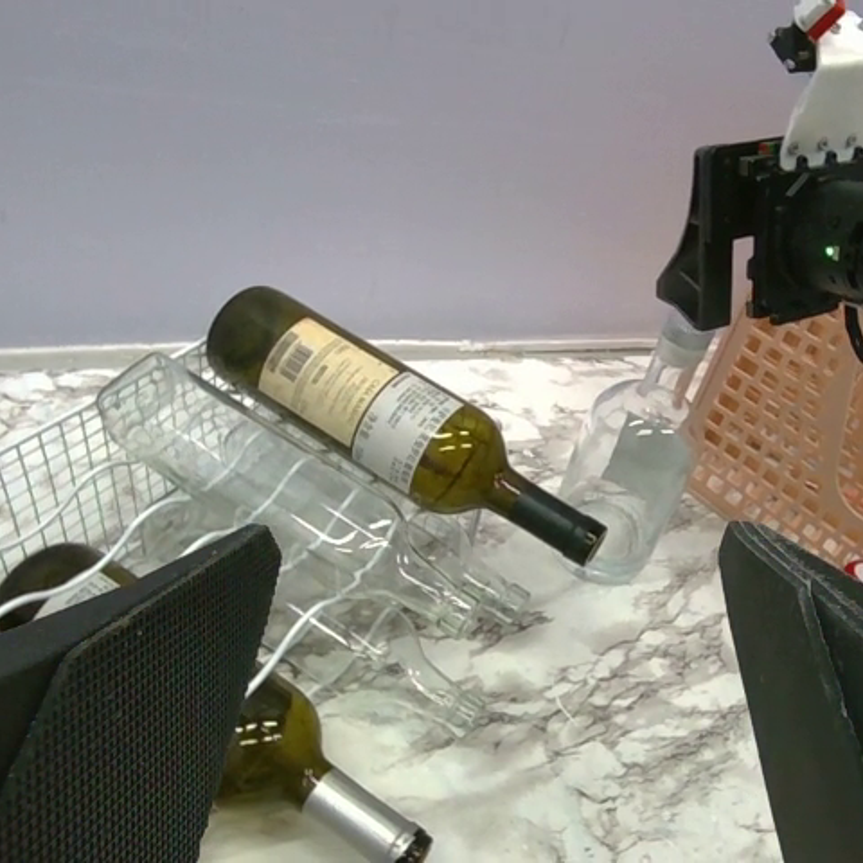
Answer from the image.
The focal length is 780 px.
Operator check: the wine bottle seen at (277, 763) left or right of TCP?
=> left
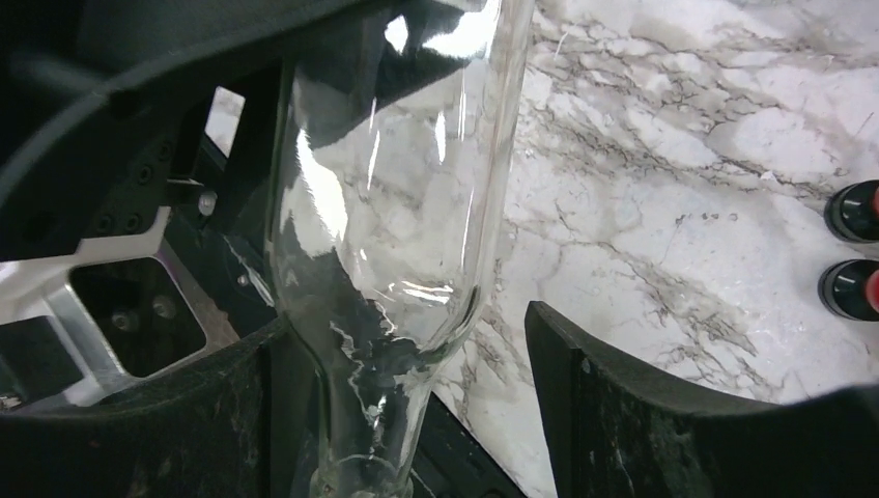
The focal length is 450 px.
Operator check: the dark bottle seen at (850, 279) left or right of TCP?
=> right
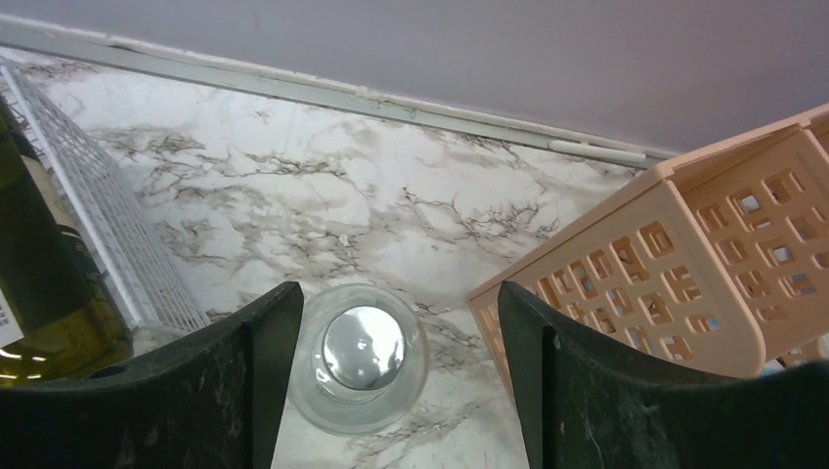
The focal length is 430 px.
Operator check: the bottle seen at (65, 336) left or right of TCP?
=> left
